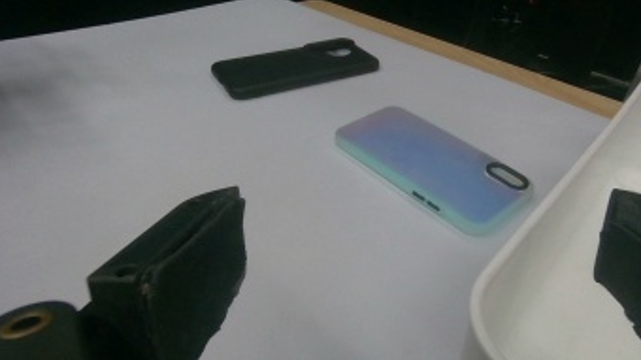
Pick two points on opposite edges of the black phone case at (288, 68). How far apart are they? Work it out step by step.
Physical span ≈ 16.0 cm
Edge pixels: (221, 82), (367, 53)
Apparent span = √((367 - 221)² + (82 - 53)²) = 149 px
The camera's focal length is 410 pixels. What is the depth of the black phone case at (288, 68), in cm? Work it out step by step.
Depth = focal length × physical span / apparent span = 410 × 16.0 / 149 = 44.0 cm
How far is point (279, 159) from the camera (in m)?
0.31
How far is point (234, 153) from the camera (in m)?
0.31
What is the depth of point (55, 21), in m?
0.90
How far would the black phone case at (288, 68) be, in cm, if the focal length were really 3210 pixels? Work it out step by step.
Depth = focal length × physical span / apparent span = 3210 × 16.0 / 149 = 344.7 cm
